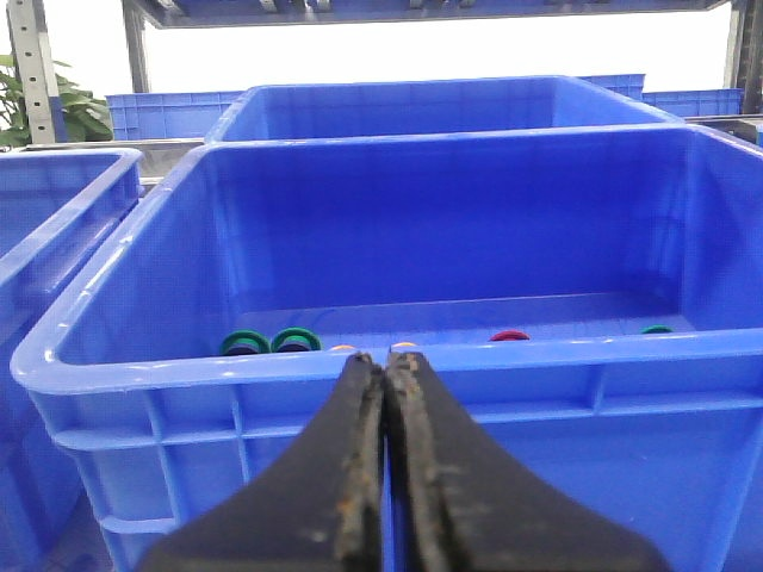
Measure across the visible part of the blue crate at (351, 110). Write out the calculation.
True span ≈ 42.2 cm
Opposite edges: (223, 115), (626, 98)
Span in pixels = sqrt((626 - 223)^2 + (115 - 98)^2) = 403 px
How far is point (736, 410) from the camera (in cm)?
22.7
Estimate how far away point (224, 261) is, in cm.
49.5
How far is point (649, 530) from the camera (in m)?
0.261
